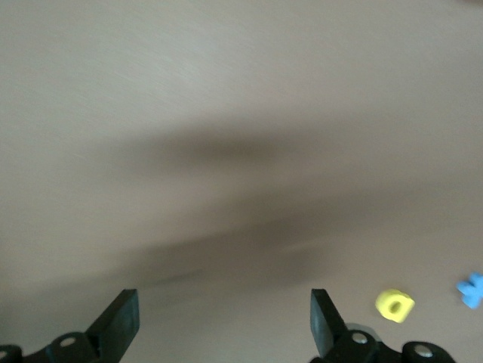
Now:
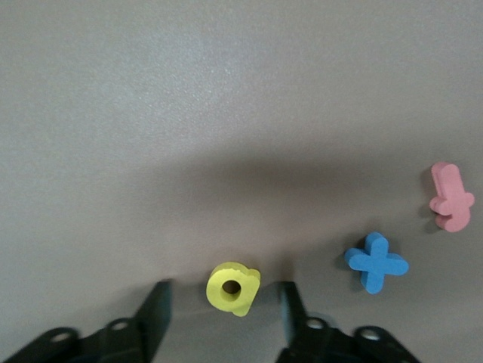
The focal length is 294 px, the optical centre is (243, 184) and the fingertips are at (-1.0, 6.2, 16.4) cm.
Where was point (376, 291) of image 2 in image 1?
[474, 307]
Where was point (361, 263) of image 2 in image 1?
[470, 291]
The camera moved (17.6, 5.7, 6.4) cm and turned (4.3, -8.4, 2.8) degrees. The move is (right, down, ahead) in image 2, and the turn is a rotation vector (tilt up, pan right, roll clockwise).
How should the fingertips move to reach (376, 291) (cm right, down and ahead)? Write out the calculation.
Match in image 1: (474, 307)
Lens distortion: small
Without the rotation = (474, 307) rotated by (-4.3, 8.4, -2.8) degrees = (573, 340)
Parallax in x = 573 - 376 = 197 px
Pixels from centre = 573 - 243 = 330 px
Depth = (focal length * move right - pixels from centre * move ahead) / parallax = (294 * 17.6 - 330 * 6.4) / 197 = (5174.4 - 2112) / 197 = 3062.4 / 197 = 15.5 cm
Right of the camera = (x - centre x) * depth / focal length = (376 - 243) * 15.5 / 294 = 7.0 cm
Down from the camera = (y - centre y) * depth / focal length = (291 - 184) * 15.5 / 294 = 5.6 cm
From the fingertips = (right, down, depth) - fingertips = (7.0, 5.6, 15.5) - (-1.0, 6.2, 16.4) = (8.0, -0.6, -0.9) cm
Between the fingers? no
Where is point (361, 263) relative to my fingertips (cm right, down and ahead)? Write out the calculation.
Match in image 1: (470, 291)
Lens distortion: small
Without the rotation = (470, 291) rotated by (-4.3, 8.4, -2.8) degrees = (565, 320)
Parallax in x = 565 - 361 = 204 px
Pixels from centre = 565 - 243 = 322 px
Depth = (focal length * move right - pixels from centre * move ahead) / parallax = (294 * 17.6 - 322 * 6.4) / 204 = (5174.4 - 2060.8) / 204 = 3113.6 / 204 = 15.3 cm
Right of the camera = (x - centre x) * depth / focal length = (361 - 243) * 15.3 / 294 = 6.1 cm
Down from the camera = (y - centre y) * depth / focal length = (263 - 184) * 15.3 / 294 = 4.1 cm
From the fingertips = (right, down, depth) - fingertips = (6.1, 4.1, 15.3) - (-1.0, 6.2, 16.4) = (7.1, -2.1, -1.1) cm
Between the fingers? no
